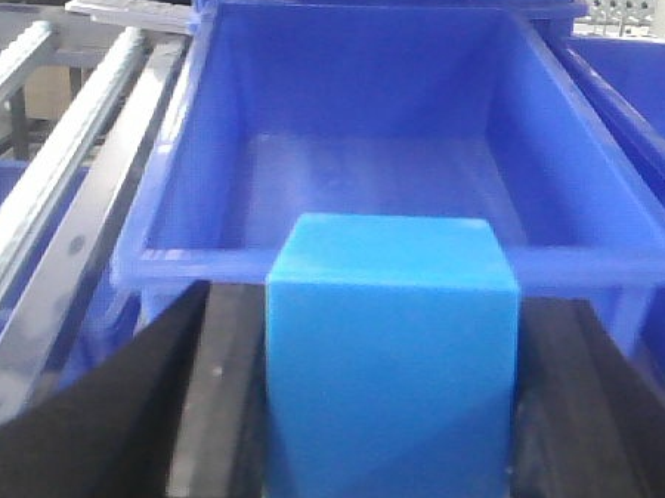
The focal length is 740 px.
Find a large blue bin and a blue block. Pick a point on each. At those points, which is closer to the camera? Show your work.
Large blue bin: at (421, 111), depth ≈ 88.1 cm
Blue block: at (395, 309), depth ≈ 9.8 cm
Comparison: 9.8 < 88.1
Answer: blue block
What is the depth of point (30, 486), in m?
0.064
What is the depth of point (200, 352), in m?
0.098
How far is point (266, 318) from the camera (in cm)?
10.1
